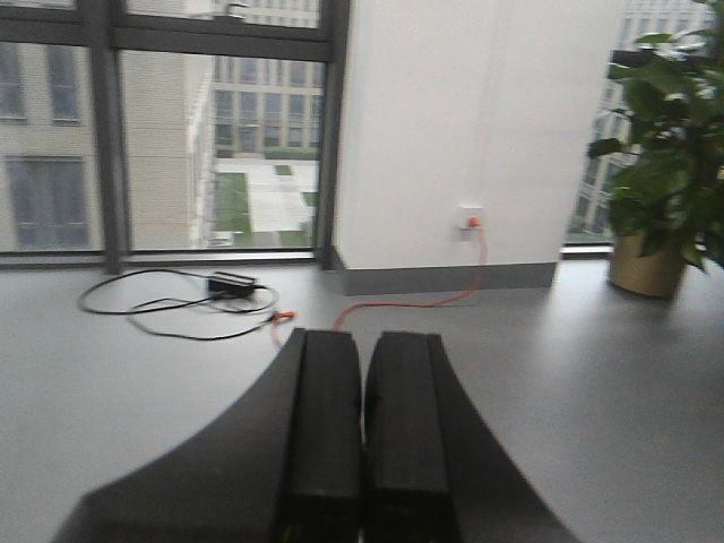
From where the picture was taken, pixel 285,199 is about 2.443 m away.
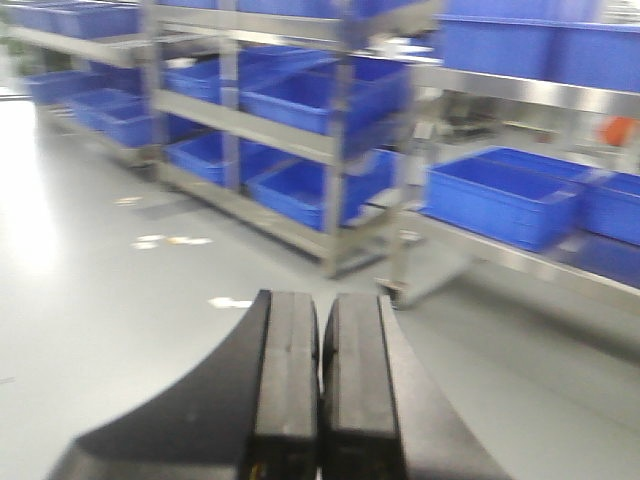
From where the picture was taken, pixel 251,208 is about 2.285 m away.
